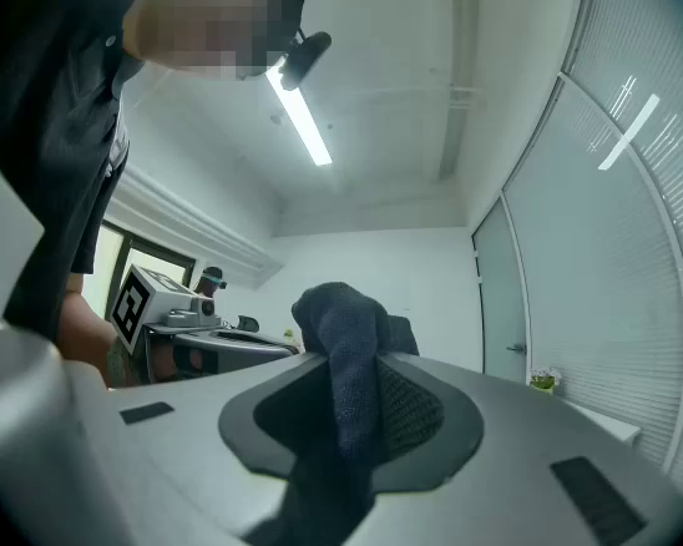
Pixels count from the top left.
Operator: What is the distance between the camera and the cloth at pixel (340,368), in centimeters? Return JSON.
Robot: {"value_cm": 10}
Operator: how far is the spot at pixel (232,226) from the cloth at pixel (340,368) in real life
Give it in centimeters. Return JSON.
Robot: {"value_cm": 289}
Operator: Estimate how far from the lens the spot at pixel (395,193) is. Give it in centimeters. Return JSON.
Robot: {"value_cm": 272}
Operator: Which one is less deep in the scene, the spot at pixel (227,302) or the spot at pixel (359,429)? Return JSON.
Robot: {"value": "spot at pixel (359,429)"}
